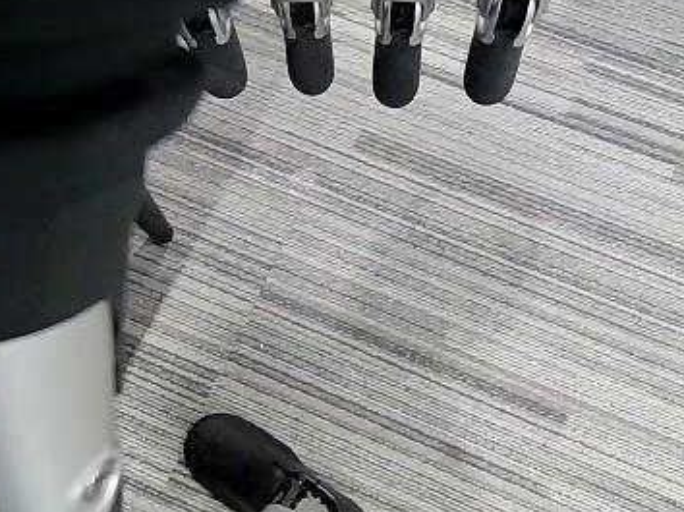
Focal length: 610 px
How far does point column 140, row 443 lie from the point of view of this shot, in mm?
Close to 569 millimetres.
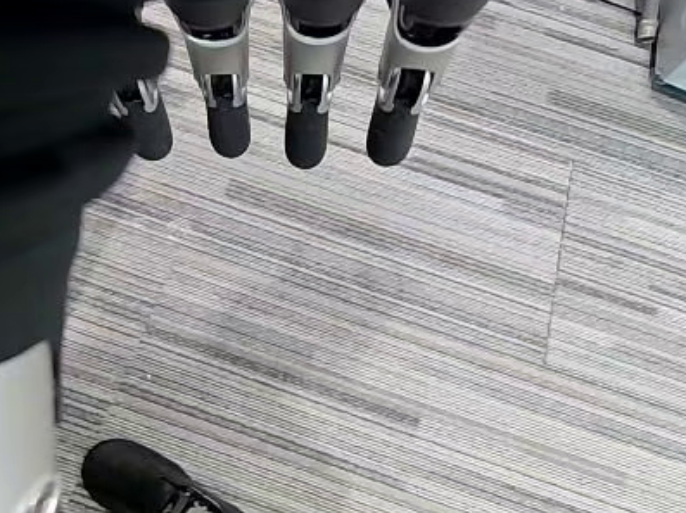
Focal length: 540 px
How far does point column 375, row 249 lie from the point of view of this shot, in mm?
Close to 680 millimetres.
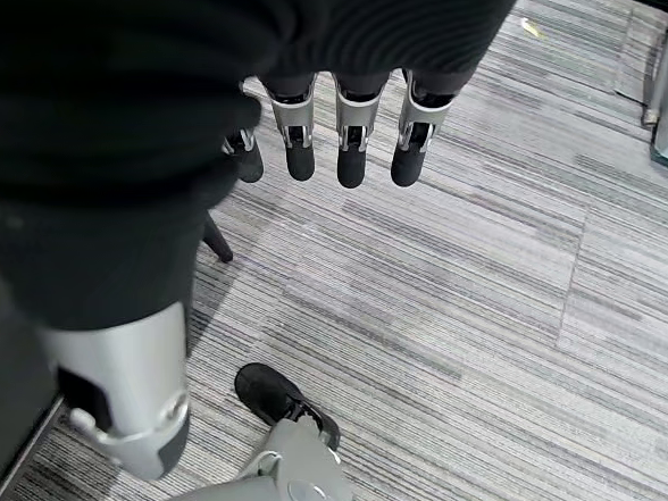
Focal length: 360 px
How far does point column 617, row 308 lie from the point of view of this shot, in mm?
Close to 624 millimetres.
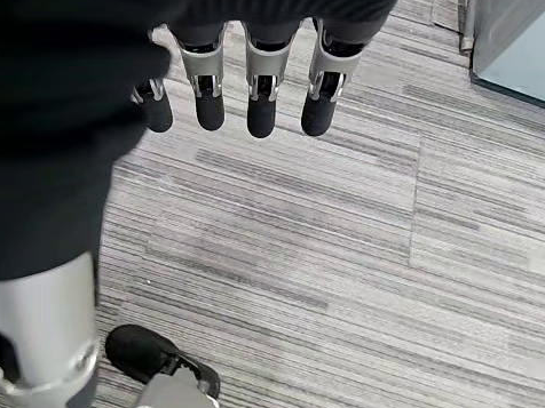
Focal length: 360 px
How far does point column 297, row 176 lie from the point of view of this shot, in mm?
Close to 695 millimetres.
